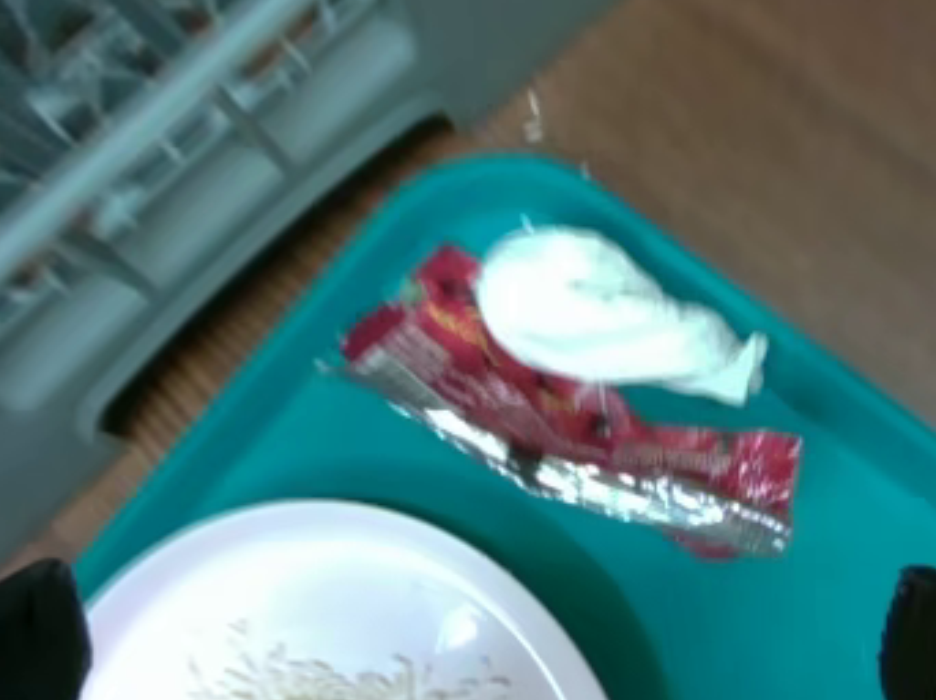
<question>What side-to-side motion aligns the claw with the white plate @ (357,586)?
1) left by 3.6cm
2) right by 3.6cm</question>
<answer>1)</answer>
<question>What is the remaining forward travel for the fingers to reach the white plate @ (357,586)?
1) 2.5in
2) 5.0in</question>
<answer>2)</answer>
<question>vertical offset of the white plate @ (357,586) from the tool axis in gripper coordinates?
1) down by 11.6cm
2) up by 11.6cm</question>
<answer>1)</answer>
